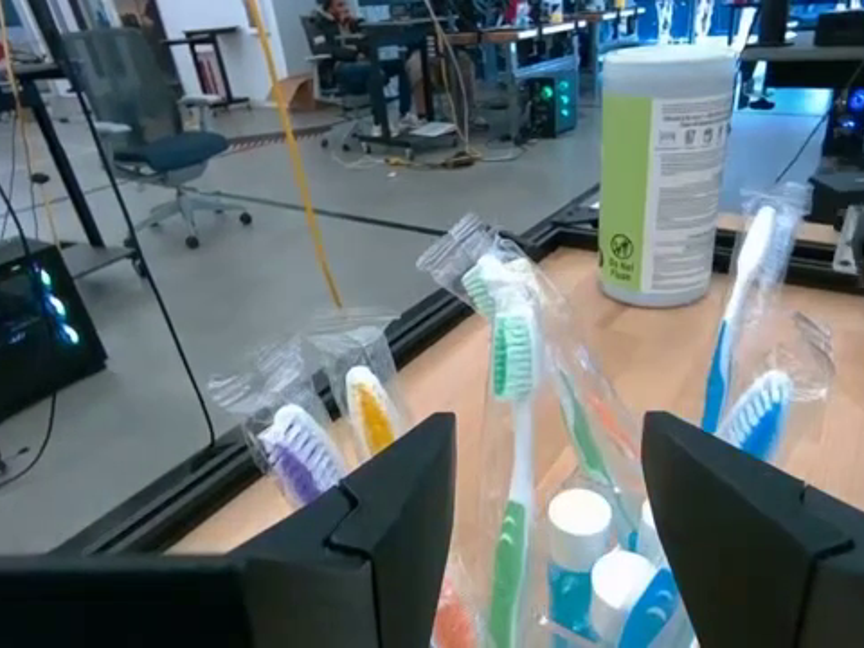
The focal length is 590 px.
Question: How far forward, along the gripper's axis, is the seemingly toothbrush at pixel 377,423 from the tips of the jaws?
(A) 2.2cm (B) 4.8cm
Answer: B

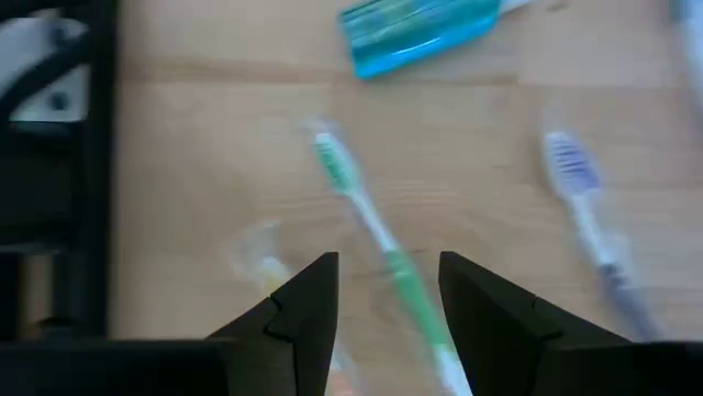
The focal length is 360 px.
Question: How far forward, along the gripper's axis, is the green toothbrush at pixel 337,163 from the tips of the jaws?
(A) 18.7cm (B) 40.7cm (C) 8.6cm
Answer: C

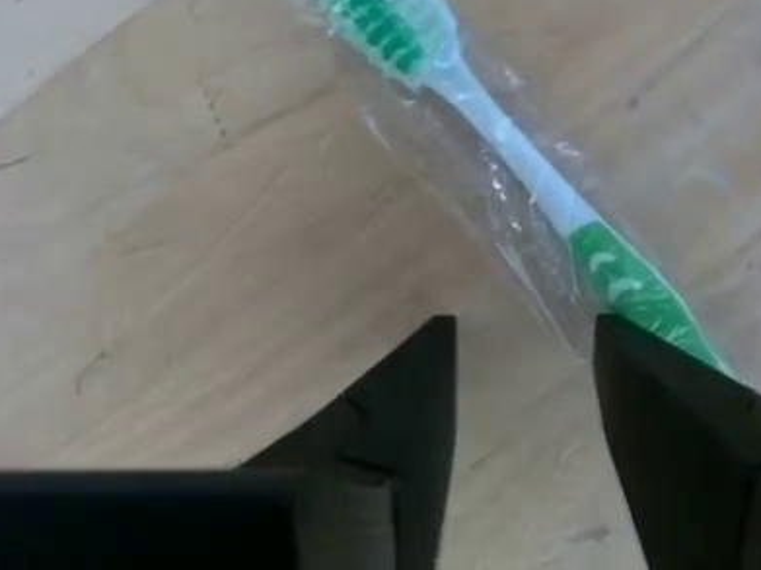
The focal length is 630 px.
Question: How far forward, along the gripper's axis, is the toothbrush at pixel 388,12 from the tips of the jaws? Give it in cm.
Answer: 0.5cm

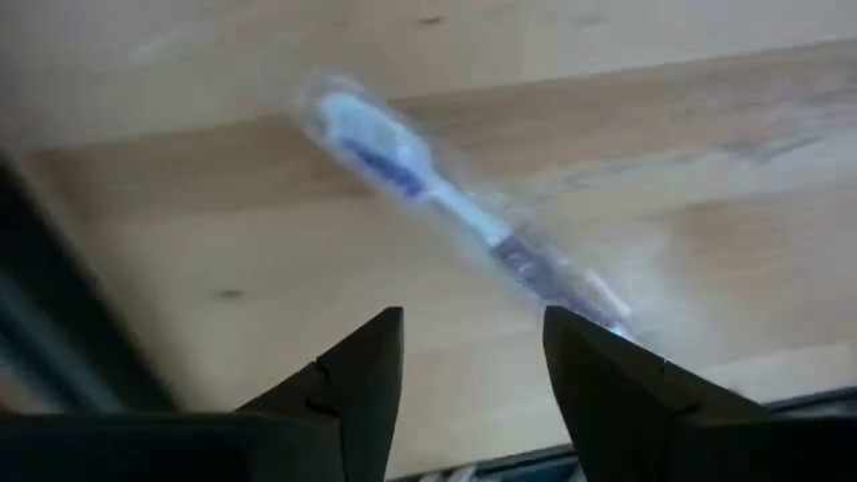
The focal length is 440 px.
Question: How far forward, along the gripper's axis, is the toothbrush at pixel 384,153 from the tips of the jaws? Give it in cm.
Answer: 2.2cm

